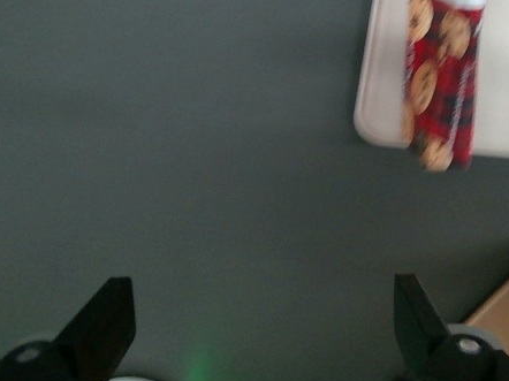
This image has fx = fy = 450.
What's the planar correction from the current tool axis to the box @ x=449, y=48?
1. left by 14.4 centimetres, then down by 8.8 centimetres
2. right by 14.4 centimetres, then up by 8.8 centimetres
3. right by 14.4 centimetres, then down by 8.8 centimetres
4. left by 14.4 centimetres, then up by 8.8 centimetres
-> 2.
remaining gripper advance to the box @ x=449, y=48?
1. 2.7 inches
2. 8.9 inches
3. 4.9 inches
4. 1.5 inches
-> 2.
